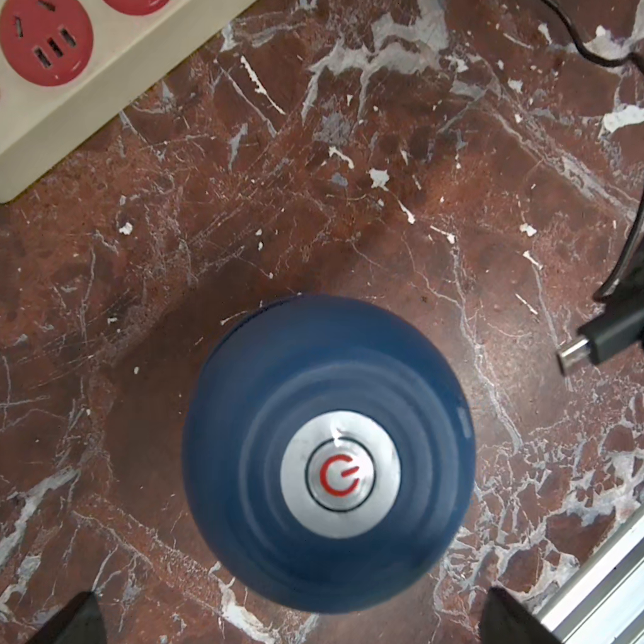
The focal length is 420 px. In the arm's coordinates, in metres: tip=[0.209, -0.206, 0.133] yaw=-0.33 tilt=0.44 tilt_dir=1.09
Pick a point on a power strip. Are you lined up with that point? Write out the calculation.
Power strip: pixel (44, 63)
Going straight down, the gripper lands at: (283, 583)
Gap right in the image ≈ -0.091 m
Gap up in the image ≈ 0.165 m
Image right, in the arm's axes = (cos(yaw), sin(yaw)) = (cos(-0.33), sin(-0.33)) = (0.946, -0.324)
Image up, in the arm's axes = (-sin(yaw), cos(yaw)) = (0.324, 0.946)
Move = gap right × image right + gap up × image up = -0.091 × (0.946, -0.324) + 0.165 × (0.324, 0.946) = (-0.033, 0.186) m
Goal = tip + move = (0.209, -0.206) + (-0.033, 0.186) = (0.176, -0.020) m
Length of the move = √((-0.033)² + 0.186²) = 0.189 m
Lined up (within 0.02 m)? 0.189 ≥ 0.02, so no
